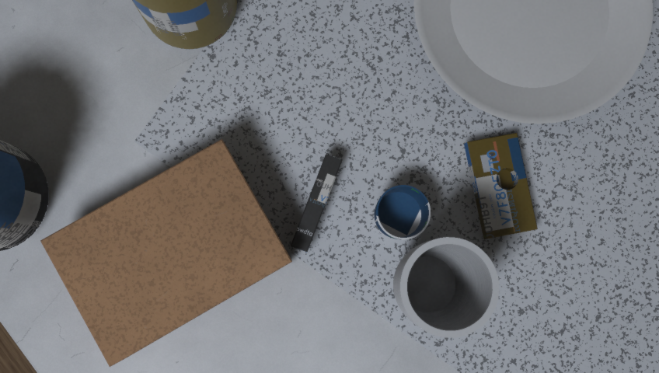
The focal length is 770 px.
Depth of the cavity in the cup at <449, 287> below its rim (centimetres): 7.6 cm
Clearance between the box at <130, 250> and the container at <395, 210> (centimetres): 6.2 cm
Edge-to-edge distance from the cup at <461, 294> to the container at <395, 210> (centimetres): 0.7 cm
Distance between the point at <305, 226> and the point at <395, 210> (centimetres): 6.5 cm
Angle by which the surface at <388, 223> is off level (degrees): 0 degrees
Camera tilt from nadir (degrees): 6 degrees
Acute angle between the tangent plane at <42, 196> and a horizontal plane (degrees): 90 degrees
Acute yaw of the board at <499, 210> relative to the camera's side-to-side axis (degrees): 79 degrees
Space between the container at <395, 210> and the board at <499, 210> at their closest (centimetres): 3.9 cm
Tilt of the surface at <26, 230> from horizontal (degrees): 90 degrees
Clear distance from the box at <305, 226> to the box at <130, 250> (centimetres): 0.4 cm
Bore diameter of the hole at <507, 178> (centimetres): 1.5 cm
